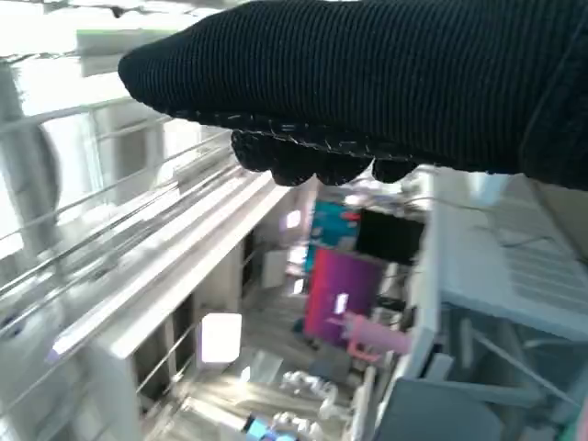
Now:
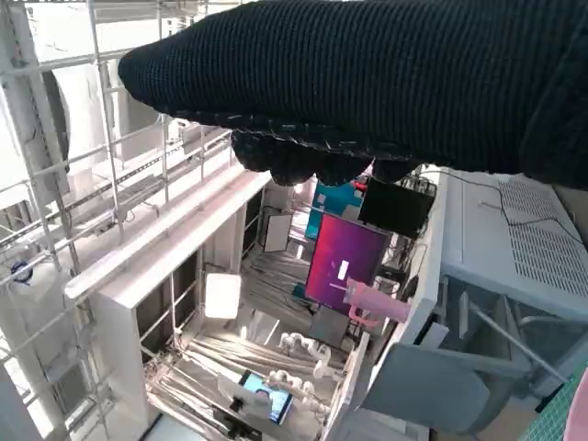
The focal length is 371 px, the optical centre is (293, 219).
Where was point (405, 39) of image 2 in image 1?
on the gripper
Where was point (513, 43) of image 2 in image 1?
on the gripper
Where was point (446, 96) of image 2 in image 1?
on the gripper
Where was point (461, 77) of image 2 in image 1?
on the gripper
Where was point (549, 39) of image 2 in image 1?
on the gripper
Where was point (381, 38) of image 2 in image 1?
on the gripper
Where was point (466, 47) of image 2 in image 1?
on the gripper
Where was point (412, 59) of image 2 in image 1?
on the gripper
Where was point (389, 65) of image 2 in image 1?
on the gripper
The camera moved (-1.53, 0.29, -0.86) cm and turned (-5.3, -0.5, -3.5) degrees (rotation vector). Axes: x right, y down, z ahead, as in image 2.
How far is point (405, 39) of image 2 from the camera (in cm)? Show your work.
Same point in image 1: it moves with the camera, so can't triangulate
Estimated depth ≈ 6.2 cm
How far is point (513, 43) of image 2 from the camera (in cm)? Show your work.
Same point in image 1: it moves with the camera, so can't triangulate
Estimated depth ≈ 5.5 cm
